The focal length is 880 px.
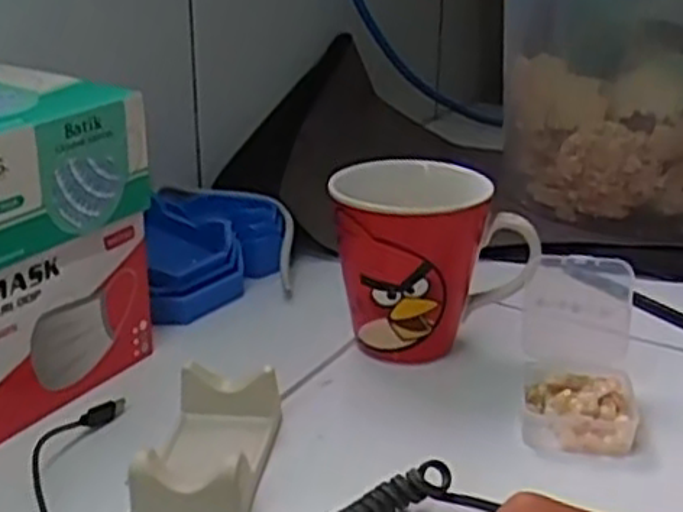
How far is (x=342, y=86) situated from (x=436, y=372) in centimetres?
35.7

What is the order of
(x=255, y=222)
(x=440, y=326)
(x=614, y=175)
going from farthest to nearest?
(x=614, y=175) > (x=255, y=222) > (x=440, y=326)

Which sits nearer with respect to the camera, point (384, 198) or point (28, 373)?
point (28, 373)

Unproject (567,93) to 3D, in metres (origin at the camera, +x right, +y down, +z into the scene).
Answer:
(0.168, -0.121, 0.648)

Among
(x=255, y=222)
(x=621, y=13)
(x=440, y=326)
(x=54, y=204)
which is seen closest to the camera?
(x=54, y=204)

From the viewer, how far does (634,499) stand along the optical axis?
0.395 meters

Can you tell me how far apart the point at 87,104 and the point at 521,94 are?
1.179 feet

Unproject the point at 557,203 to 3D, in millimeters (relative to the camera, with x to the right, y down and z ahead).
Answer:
(168, -41, 676)

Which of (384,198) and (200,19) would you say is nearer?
(384,198)

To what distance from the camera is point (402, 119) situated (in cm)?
81.8

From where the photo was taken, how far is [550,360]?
457 millimetres

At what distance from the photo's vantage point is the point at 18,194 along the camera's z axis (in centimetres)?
38.6

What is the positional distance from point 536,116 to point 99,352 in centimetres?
37.5

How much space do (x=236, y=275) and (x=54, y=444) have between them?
0.584 feet

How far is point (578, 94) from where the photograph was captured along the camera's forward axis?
0.648 metres

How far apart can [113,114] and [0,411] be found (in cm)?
14.7

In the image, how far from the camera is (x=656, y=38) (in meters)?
0.681

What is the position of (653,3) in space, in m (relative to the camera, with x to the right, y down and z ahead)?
(0.235, -0.191, 0.654)

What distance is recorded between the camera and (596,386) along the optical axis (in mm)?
437

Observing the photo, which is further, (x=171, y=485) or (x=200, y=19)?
(x=200, y=19)

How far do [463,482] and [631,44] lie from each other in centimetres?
42.1

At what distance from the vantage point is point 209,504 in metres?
0.354

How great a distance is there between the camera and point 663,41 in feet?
2.239
